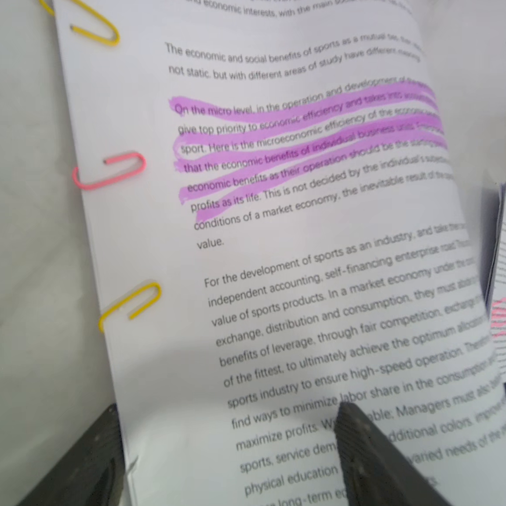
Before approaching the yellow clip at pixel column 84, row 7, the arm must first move 4.1cm to the left and 10.8cm up.
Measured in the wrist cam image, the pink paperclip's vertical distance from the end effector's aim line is 7.0cm up.
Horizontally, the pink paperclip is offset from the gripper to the left.
